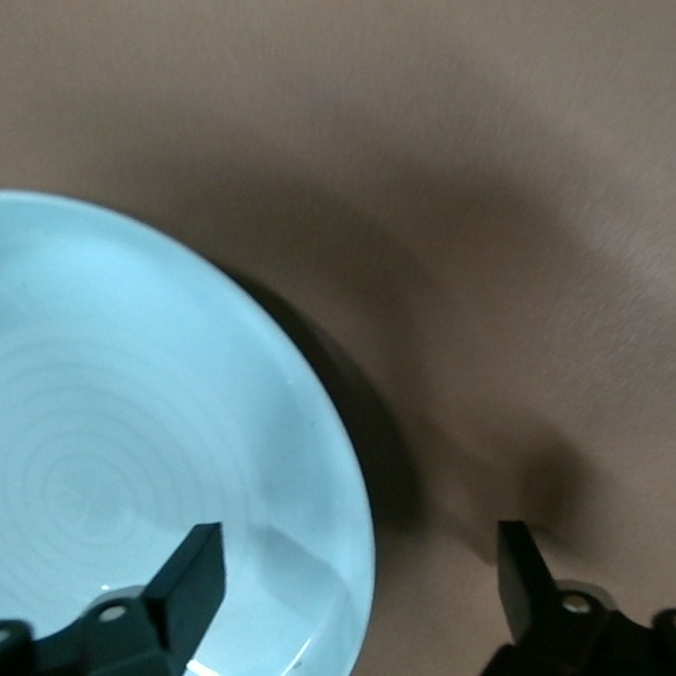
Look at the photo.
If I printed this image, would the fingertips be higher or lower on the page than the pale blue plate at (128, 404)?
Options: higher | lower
lower

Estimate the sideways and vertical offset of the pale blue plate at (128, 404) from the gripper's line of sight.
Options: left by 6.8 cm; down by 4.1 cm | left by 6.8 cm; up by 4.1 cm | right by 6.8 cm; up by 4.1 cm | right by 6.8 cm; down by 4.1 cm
left by 6.8 cm; up by 4.1 cm

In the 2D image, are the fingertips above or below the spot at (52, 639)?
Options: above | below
above

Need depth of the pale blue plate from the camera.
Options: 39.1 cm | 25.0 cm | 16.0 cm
16.0 cm

